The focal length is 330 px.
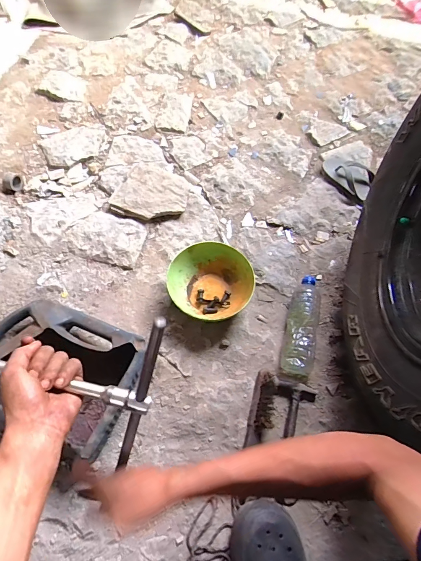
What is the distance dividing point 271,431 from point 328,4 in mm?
1650

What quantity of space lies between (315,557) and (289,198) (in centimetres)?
79.9

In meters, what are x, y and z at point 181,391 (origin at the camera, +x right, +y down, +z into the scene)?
(-0.059, 0.229, 0.679)

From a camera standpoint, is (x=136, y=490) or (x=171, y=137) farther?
(x=171, y=137)

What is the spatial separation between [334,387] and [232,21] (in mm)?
1395

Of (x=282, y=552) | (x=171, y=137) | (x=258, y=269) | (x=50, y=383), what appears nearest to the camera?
(x=50, y=383)

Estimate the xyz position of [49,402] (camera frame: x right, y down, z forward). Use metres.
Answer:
(-0.172, 0.130, 0.351)

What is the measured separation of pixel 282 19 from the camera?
1.317 metres

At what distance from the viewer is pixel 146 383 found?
0.374 metres

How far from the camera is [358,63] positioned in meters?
1.262

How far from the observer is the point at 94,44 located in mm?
1164

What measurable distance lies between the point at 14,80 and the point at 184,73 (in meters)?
0.552

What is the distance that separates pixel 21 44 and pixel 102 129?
0.556m

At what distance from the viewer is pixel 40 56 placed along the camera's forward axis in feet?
3.640

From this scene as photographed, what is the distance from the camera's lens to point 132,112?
3.426 ft

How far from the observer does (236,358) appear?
718 millimetres

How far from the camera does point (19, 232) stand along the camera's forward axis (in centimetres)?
81.0

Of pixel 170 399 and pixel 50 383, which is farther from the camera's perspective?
pixel 170 399

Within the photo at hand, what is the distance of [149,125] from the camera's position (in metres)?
1.026

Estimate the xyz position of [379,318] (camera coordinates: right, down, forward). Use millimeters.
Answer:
(297, 67, 580)

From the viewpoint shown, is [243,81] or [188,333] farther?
[243,81]

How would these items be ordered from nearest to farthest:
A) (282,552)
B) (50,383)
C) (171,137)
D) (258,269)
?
1. (50,383)
2. (282,552)
3. (258,269)
4. (171,137)

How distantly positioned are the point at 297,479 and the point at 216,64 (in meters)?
1.282
